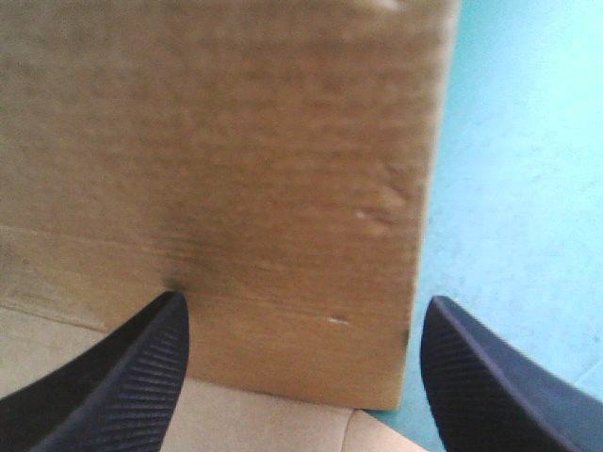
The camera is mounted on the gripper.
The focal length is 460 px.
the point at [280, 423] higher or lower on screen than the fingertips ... lower
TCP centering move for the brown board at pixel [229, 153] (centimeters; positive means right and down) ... (-1.3, -5.4)
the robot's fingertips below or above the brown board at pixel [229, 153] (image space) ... below
